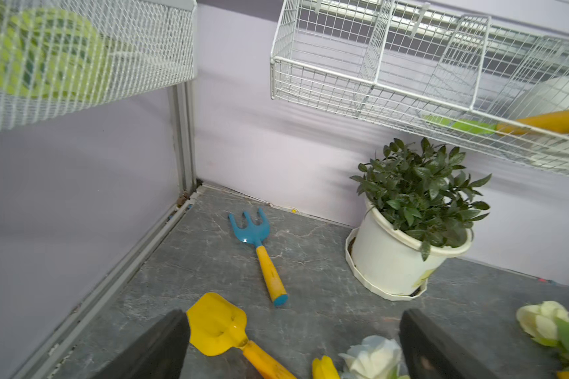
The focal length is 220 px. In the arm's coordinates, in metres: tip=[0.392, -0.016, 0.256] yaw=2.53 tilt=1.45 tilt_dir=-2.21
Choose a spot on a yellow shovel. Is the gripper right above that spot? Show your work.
Yellow shovel: pixel (216, 324)
Spot straight below the gripper: below the picture
Offset right in the picture: about -0.056 m
Offset up in the picture: about 0.105 m
Picture right, in the arm's axes = (cos(yaw), sin(yaw)) = (cos(2.53), sin(2.53)) = (-0.819, 0.574)
Picture up, in the arm's axes = (-sin(yaw), cos(yaw)) = (-0.574, -0.819)
Move = offset right * picture right + offset up * picture up = -0.056 * (-0.819, 0.574) + 0.105 * (-0.574, -0.819) = (-0.014, -0.118) m
Goal = tip + move = (0.392, -0.016) + (-0.014, -0.118) = (0.378, -0.134) m
Length of the move = sqrt((-0.014)^2 + (-0.118)^2) = 0.119 m
Lined up (within 0.02 m)? 0.119 >= 0.02, so no
